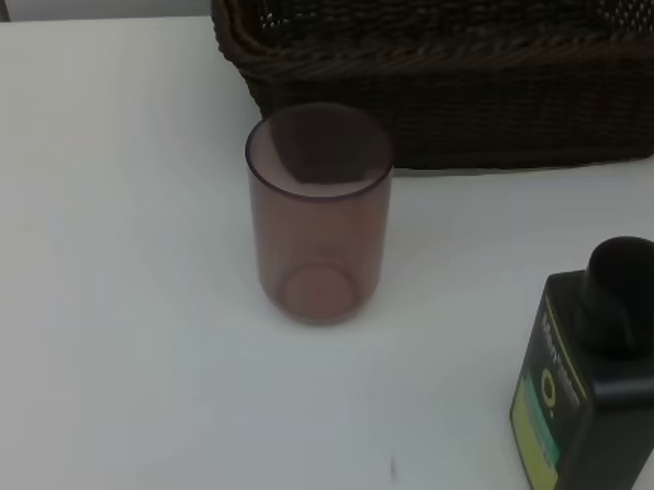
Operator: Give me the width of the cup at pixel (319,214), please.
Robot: Approximately 6 centimeters.
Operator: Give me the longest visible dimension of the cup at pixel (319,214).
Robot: Approximately 11 centimeters.
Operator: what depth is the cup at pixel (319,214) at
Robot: Approximately 40 centimeters.
